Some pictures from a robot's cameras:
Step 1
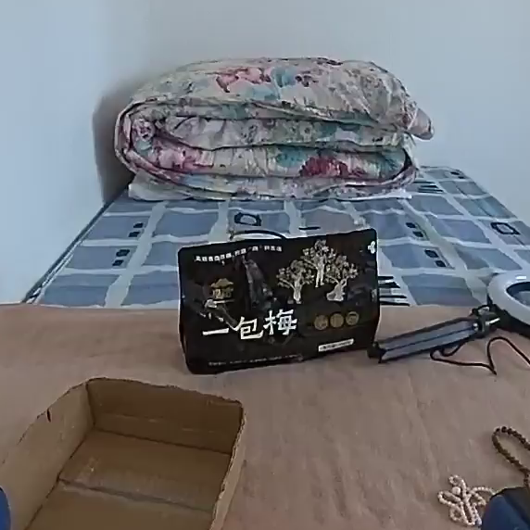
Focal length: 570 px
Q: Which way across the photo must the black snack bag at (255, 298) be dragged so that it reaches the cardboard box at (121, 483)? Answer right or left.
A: Left
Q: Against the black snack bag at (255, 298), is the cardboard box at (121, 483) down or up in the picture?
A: Down
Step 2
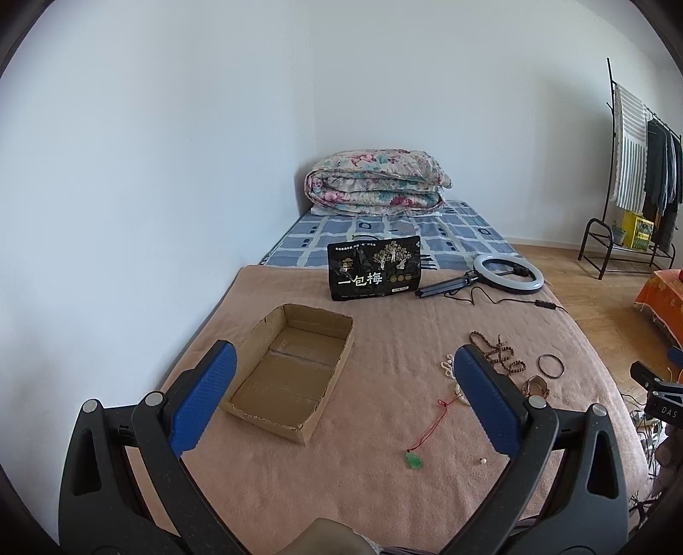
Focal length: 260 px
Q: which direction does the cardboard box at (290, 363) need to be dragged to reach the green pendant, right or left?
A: Right
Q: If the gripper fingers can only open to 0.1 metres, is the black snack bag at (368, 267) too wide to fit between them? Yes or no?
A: Yes
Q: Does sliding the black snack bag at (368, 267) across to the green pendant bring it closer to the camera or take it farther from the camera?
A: Closer
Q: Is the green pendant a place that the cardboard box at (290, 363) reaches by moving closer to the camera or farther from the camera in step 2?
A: Closer
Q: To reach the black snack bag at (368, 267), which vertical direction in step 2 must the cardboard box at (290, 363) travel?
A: Up
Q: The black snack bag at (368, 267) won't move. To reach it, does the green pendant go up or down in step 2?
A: Up
